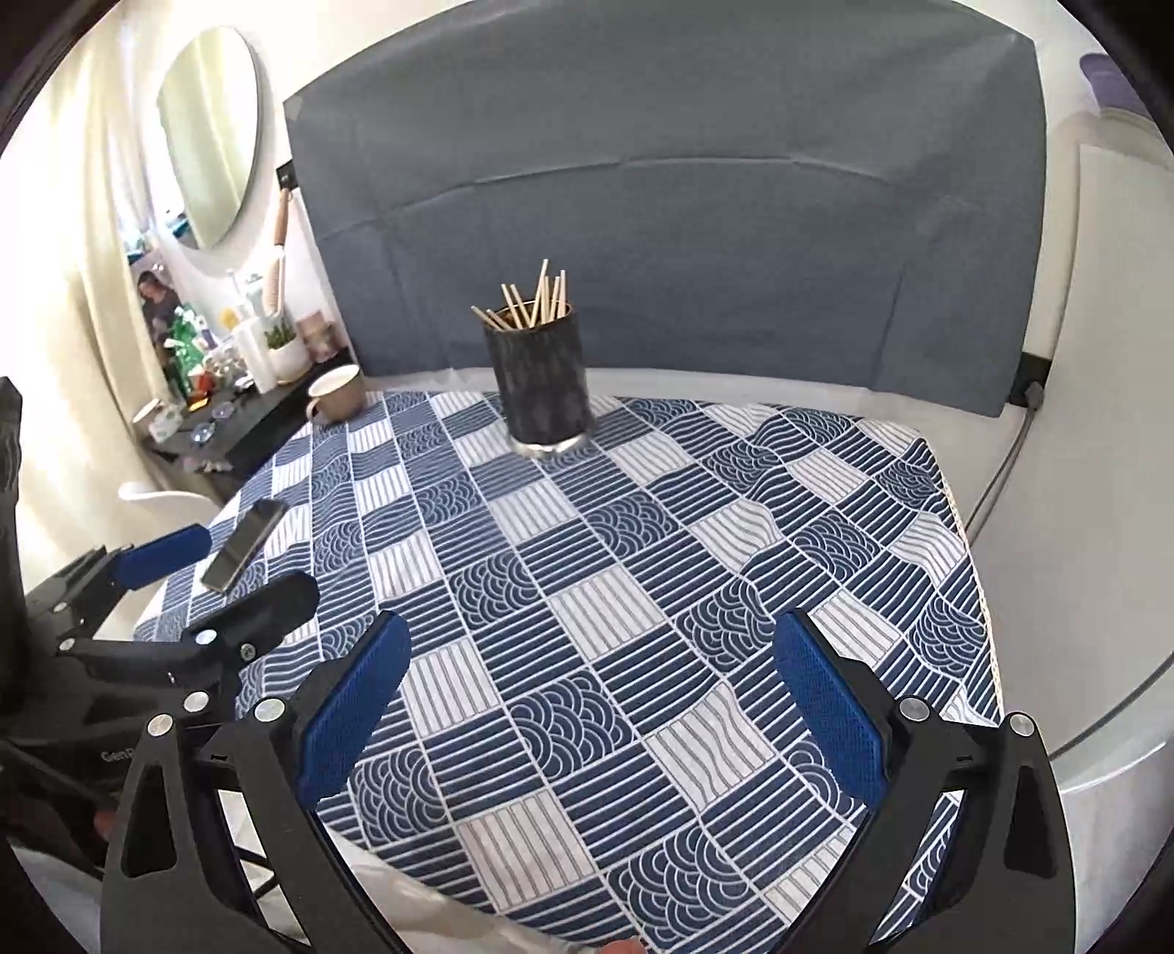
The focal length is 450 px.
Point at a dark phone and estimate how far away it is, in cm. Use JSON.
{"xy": [243, 545], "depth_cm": 47.2}
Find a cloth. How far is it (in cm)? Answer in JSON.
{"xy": [660, 557], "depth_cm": 40.4}
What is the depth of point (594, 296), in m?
0.595
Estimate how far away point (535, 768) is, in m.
0.271
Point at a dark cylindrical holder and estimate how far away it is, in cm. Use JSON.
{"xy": [545, 382], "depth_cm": 48.3}
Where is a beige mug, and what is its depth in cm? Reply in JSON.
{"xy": [336, 394], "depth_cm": 65.1}
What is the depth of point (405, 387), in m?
0.826
